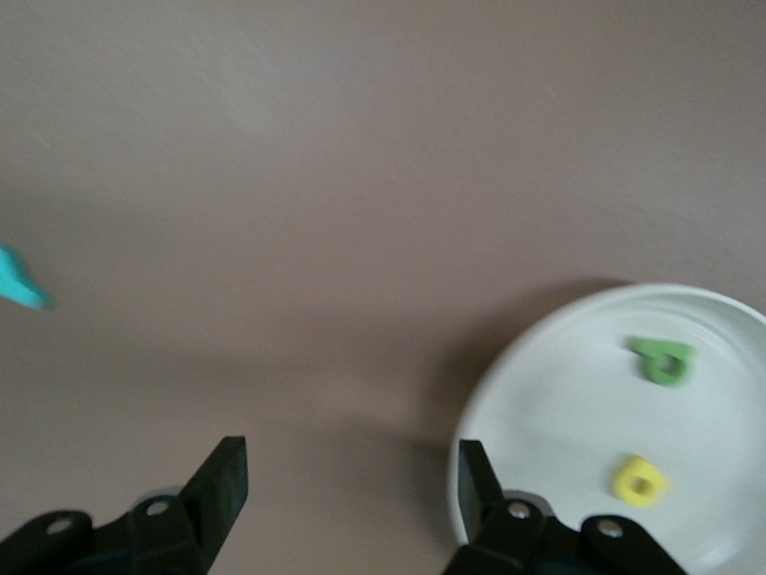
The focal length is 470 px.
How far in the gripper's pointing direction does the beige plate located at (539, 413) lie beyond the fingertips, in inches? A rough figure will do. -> Approximately 3 inches.
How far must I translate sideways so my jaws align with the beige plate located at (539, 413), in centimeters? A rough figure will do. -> Should be 9 centimeters right.
